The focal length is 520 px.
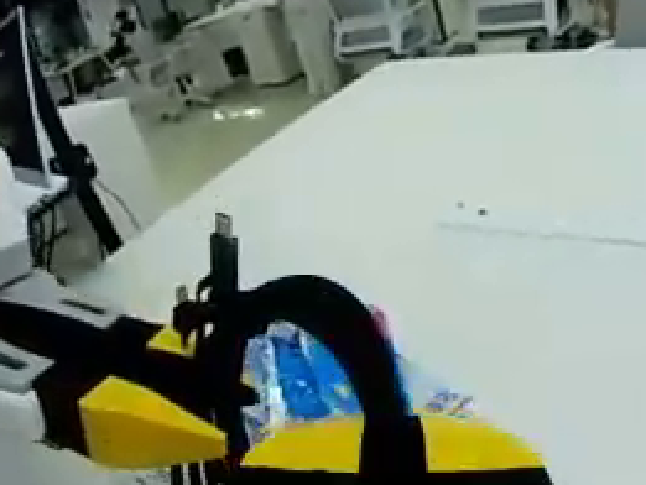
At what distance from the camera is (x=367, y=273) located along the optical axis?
1.778 ft

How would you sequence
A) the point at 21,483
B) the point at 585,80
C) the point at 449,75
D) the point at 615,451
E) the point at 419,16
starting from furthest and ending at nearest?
the point at 419,16, the point at 449,75, the point at 585,80, the point at 21,483, the point at 615,451

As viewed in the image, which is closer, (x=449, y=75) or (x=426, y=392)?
(x=426, y=392)

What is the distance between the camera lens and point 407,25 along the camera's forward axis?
2996 mm

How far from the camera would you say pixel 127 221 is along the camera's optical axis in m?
2.153

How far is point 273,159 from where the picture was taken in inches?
35.73

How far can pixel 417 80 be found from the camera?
3.415 ft

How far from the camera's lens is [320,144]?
890 millimetres

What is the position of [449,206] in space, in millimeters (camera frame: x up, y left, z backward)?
(41, -146, -595)

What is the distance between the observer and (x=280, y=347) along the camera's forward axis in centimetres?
45.2

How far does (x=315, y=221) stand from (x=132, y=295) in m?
0.262

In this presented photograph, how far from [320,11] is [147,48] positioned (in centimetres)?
251.4

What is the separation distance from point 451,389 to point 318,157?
55.9 centimetres

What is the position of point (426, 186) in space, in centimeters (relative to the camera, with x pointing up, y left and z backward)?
(7.0, -13.1, -65.0)

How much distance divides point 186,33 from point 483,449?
549.8 cm

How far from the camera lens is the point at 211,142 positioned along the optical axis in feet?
12.115

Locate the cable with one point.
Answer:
[367, 394]

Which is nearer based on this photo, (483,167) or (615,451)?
(615,451)
